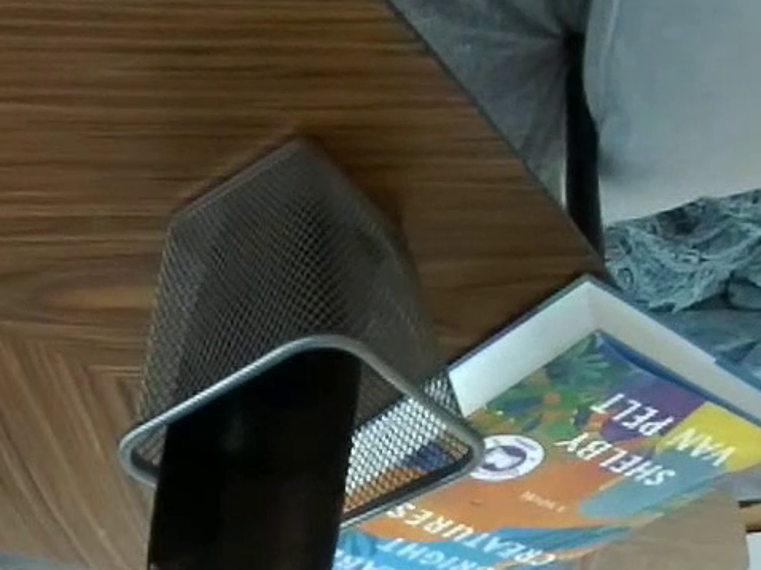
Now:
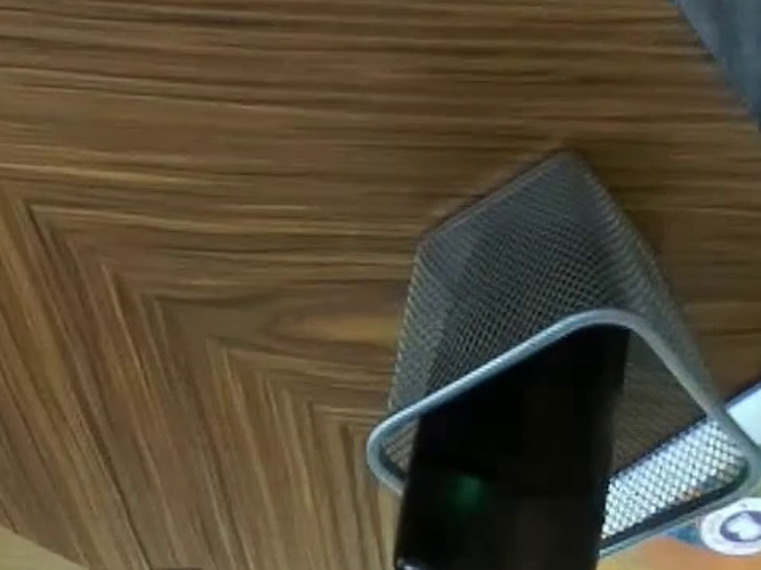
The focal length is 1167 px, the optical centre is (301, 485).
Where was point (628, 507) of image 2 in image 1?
[377, 471]
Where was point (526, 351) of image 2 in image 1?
[252, 371]
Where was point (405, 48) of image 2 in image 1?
[128, 48]
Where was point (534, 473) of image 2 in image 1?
[271, 476]
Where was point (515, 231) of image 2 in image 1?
[250, 229]
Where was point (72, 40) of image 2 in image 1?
out of view
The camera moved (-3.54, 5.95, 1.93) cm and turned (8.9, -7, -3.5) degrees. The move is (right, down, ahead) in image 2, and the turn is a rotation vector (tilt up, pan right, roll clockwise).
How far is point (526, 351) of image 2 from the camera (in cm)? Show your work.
In image 1: (252, 371)
Lens distortion: small
With the camera's turn undone = (252, 371) rotated by (-8.9, 7, 3.5) degrees = (396, 554)
Disparity in y = 554 − 351 = 203 px
Pixels from centre = 554 − 485 = 69 px
Depth = (focal length × move down − pixels from centre × move ahead) / disparity = (1167 × 5.95 − 69 × 1.93) / 203 = (6943.65 − 133.17) / 203 = 6810.48 / 203 = 33.5 cm
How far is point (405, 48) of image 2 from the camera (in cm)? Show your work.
In image 1: (128, 48)
Lens distortion: small
With the camera's turn undone = (128, 48) rotated by (-8.9, 7, 3.5) degrees = (297, 243)
Disparity in y = 243 − 48 = 195 px
Pixels from centre = 243 − 485 = -242 px
Depth = (focal length × move down − pixels from centre × move ahead) / disparity = (1167 × 5.95 − (-242) × 1.93) / 195 = (6943.65 − (-467.06)) / 195 = 7410.71 / 195 = 38.0 cm
